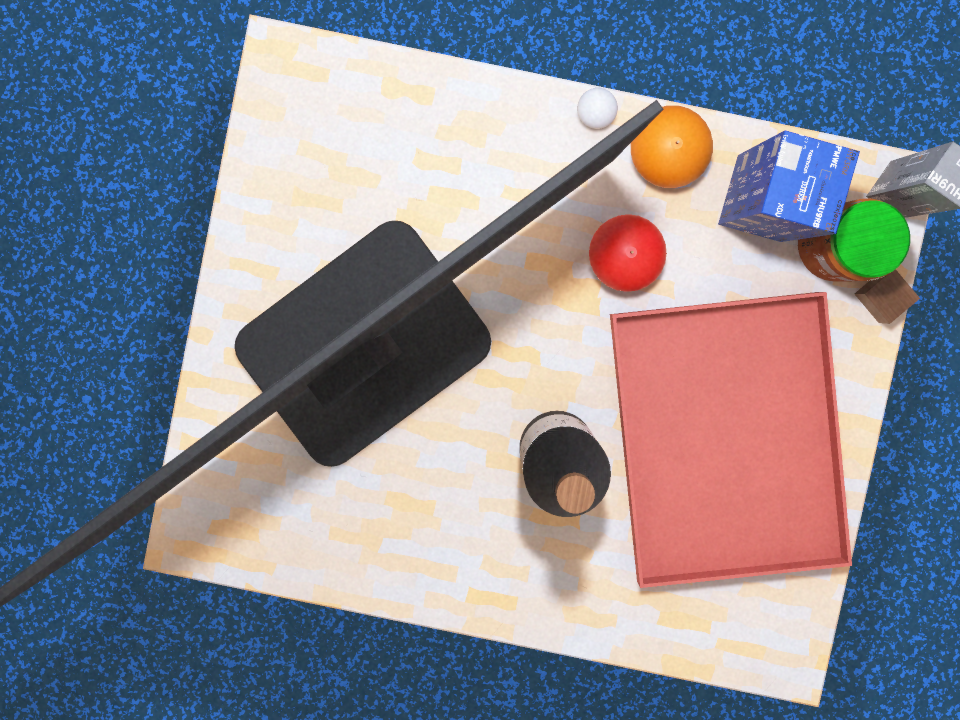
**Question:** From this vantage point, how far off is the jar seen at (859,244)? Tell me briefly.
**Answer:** About 1.20 meters.

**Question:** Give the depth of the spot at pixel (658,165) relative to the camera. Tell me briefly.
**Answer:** Somewhere near 1.27 meters.

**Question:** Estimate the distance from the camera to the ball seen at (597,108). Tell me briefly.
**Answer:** Estimated at 1.29 meters.

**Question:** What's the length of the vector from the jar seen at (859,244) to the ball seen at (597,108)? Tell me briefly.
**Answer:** Roughly 0.28 meters.

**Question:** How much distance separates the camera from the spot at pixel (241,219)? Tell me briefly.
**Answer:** That's 1.34 meters.

